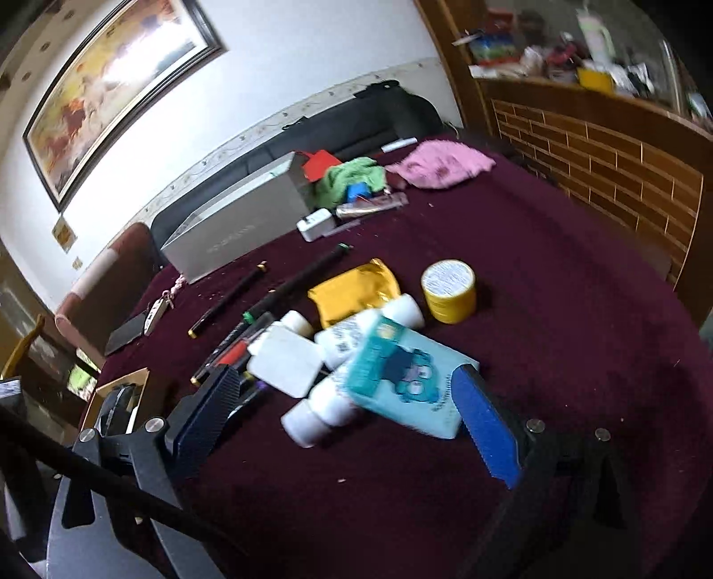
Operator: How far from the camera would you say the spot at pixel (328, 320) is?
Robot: Approx. 22.7 cm
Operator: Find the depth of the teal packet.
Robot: Approx. 14.4 cm
